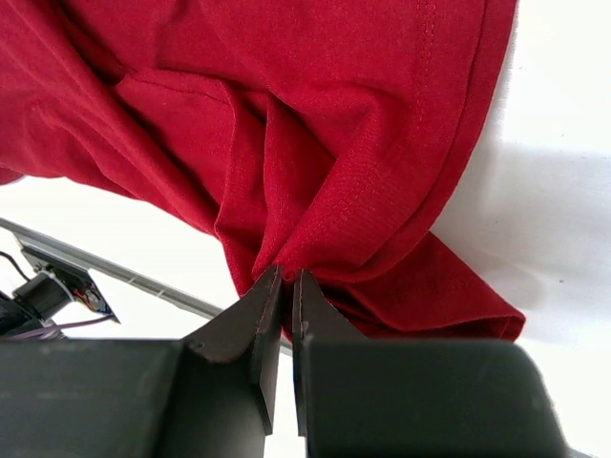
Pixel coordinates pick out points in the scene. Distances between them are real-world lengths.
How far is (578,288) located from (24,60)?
355 millimetres

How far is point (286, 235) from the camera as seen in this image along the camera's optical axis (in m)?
0.17

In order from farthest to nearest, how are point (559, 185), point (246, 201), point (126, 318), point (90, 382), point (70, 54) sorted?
1. point (126, 318)
2. point (70, 54)
3. point (246, 201)
4. point (559, 185)
5. point (90, 382)

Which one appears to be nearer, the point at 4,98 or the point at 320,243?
the point at 320,243

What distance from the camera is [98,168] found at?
296 millimetres

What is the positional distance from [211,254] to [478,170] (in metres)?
0.23

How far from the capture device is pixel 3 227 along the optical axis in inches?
23.53

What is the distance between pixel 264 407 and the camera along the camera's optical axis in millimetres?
86

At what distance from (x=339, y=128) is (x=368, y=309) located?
0.09 metres

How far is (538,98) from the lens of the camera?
0.14 m

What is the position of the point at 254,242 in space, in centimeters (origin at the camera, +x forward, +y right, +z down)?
(19.1, -2.6, 0.4)

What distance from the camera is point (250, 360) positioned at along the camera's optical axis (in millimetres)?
67

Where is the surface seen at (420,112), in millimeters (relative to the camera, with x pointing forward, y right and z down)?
(146, 45, -48)

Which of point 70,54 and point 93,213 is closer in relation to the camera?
point 70,54

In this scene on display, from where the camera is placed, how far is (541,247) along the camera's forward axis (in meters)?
0.17

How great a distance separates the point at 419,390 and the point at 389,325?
15.4cm

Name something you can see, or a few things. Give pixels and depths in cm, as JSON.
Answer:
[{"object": "cloth", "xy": [315, 144], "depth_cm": 18.3}]

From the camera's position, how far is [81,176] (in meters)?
0.30
